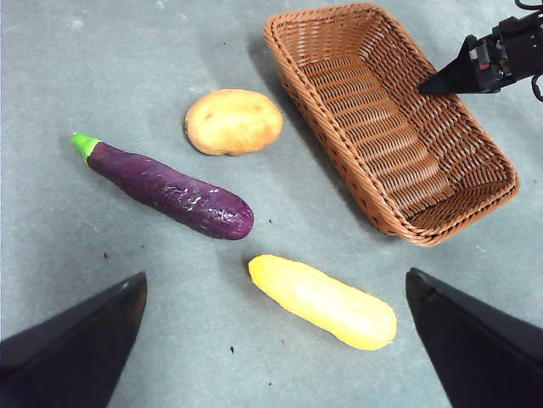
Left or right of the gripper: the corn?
right
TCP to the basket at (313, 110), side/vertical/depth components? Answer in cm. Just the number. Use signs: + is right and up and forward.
(3.5, 2.5, 27.7)
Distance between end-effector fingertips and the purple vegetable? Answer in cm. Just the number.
20.6
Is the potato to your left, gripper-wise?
yes
